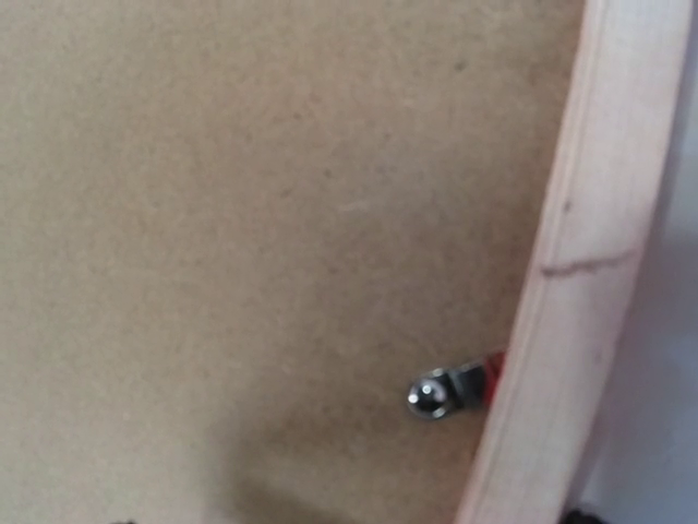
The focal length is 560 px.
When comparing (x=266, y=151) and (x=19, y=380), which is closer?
(x=266, y=151)

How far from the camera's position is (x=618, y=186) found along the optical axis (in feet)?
0.26

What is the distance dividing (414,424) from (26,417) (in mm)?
107

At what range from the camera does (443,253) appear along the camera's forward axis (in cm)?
9.6

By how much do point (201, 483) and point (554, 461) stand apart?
2.94 inches

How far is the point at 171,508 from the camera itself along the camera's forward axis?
0.388ft

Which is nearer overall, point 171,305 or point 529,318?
point 529,318

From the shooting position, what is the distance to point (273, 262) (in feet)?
0.35

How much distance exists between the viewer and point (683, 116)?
81mm

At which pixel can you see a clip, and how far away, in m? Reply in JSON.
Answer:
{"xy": [442, 391], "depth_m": 0.095}

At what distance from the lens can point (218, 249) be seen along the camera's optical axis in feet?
0.37

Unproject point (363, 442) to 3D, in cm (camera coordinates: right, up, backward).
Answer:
(0.4, -3.4, -10.1)

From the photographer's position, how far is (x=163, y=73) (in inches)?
4.54

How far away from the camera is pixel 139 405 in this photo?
12.1 centimetres

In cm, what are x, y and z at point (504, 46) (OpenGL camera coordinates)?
(2.8, 3.8, -9.2)

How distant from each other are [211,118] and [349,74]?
3.1cm

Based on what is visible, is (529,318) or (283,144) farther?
(283,144)

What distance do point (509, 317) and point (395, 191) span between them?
0.03 meters
